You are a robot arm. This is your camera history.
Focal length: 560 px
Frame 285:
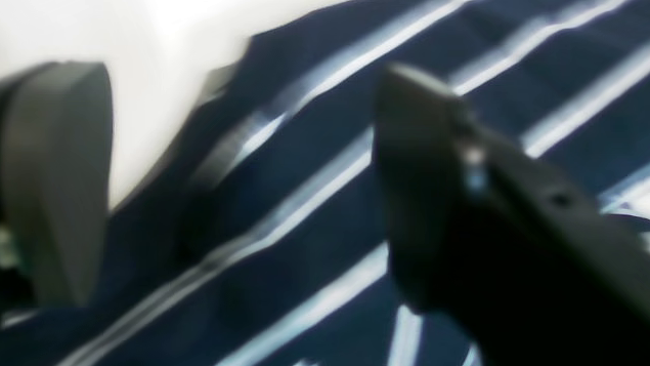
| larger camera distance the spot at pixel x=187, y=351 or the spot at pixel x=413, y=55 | the spot at pixel x=413, y=55 |
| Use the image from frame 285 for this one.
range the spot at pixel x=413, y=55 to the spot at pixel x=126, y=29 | 107 millimeters |
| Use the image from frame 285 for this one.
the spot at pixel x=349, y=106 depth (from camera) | 202 millimeters |
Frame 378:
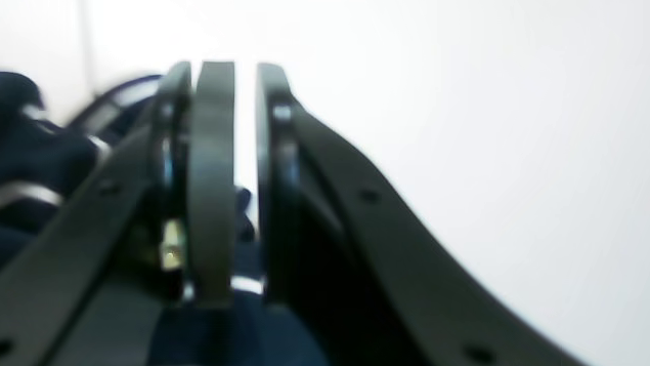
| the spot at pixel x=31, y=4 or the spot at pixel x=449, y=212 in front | the spot at pixel x=31, y=4 |
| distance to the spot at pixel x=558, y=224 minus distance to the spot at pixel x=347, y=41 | 46 millimeters |
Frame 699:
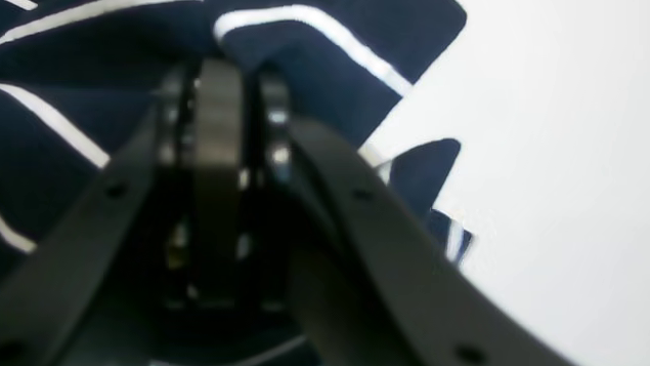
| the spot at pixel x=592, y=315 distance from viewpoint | 247 millimeters |
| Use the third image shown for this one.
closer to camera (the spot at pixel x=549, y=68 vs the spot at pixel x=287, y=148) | the spot at pixel x=287, y=148 |
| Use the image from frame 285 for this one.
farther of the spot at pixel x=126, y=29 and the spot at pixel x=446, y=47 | the spot at pixel x=446, y=47 |
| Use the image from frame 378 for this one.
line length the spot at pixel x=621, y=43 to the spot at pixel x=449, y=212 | 147 millimeters |
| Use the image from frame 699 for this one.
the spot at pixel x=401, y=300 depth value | 67 millimeters |
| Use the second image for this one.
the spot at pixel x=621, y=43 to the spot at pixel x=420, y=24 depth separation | 57 millimeters |
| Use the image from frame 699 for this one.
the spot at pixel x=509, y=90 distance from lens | 231 millimeters |
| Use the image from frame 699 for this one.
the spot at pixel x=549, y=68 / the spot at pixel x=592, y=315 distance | 100 millimeters |
